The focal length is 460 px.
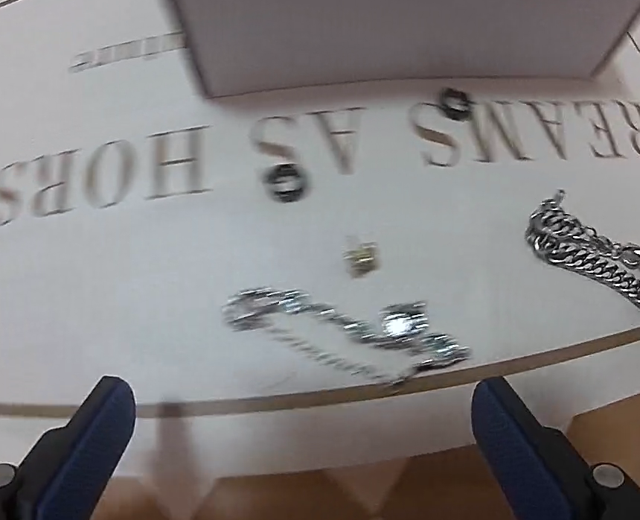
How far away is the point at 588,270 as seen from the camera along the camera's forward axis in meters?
0.15

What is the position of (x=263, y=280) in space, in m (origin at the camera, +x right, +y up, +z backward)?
(-0.018, -0.007, -0.148)

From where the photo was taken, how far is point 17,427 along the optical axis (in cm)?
13.0

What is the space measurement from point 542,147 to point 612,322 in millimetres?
73

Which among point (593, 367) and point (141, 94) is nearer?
point (593, 367)

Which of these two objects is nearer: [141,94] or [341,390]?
[341,390]

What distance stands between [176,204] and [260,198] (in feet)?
0.10

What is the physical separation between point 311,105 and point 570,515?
15.5cm

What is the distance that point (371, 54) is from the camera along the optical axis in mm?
156

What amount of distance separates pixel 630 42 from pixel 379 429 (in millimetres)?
234

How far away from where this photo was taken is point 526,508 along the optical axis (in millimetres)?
78

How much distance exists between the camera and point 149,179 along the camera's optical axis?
15.8cm

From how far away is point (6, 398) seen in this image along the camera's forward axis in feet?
0.44

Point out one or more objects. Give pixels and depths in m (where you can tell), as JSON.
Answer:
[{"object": "open cardboard box", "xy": [402, 30], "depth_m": 0.143}, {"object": "thin silver chain", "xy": [343, 328]}]

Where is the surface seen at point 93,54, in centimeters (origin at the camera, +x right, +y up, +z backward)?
(-10.4, 9.5, -17.7)

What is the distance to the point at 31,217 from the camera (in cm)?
15.3

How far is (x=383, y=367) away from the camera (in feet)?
0.46

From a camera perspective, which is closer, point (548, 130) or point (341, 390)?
point (341, 390)
